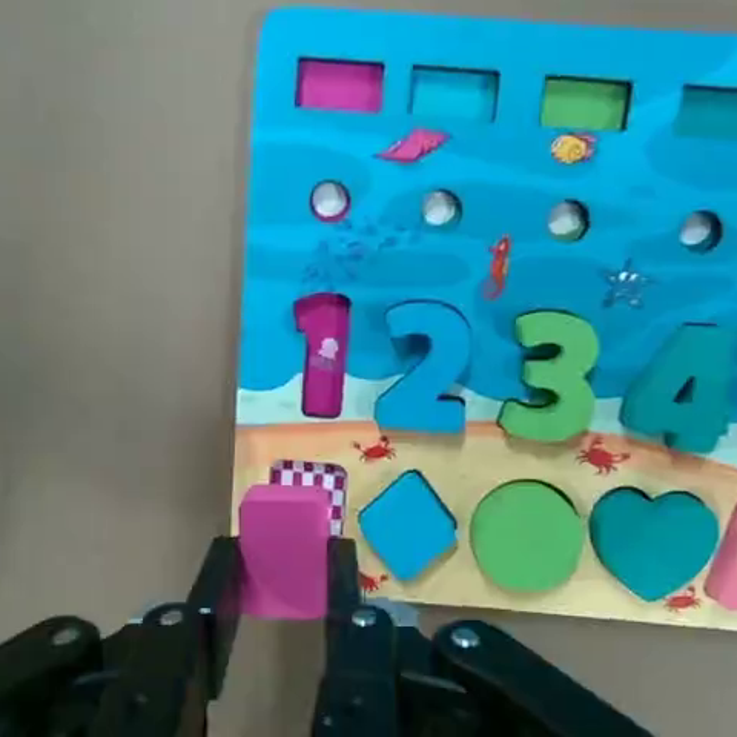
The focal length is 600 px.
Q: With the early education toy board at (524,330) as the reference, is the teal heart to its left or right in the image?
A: right
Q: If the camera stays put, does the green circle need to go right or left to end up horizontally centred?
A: left
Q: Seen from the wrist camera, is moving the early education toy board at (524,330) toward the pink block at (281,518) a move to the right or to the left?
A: left
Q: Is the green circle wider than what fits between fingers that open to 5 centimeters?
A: no
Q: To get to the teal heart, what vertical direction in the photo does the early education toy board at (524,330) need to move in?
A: down
